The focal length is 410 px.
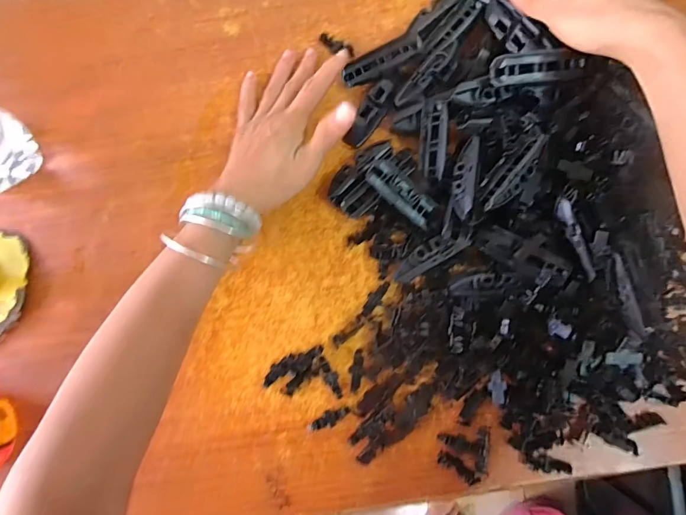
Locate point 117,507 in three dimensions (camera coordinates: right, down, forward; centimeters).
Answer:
(-11.9, 13.2, 21.9)

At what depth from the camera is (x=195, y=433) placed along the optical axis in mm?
340

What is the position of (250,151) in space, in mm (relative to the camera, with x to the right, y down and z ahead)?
(-72, -82, 320)

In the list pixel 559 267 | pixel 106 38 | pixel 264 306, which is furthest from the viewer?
pixel 106 38

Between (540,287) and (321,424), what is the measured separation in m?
0.199

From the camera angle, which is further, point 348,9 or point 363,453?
point 348,9

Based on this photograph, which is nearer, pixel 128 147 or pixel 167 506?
pixel 167 506

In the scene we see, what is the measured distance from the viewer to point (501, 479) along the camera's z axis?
321 mm

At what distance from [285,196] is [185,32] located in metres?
0.205

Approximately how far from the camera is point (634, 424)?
1.061ft

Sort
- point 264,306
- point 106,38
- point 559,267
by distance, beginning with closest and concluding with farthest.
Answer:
point 559,267
point 264,306
point 106,38

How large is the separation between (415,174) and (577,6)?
0.160 metres

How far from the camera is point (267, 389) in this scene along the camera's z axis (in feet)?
1.116

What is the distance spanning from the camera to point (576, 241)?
0.317 m

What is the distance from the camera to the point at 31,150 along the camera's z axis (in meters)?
0.371

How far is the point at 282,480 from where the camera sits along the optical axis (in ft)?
1.083

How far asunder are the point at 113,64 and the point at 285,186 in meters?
0.217

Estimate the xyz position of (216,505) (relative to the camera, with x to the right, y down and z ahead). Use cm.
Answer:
(-10.2, 19.8, 33.1)

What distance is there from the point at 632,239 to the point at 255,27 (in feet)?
1.217

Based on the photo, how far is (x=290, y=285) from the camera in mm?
351

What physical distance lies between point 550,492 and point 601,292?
78.2 centimetres

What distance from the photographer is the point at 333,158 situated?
0.368 metres

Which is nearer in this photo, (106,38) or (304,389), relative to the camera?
(304,389)
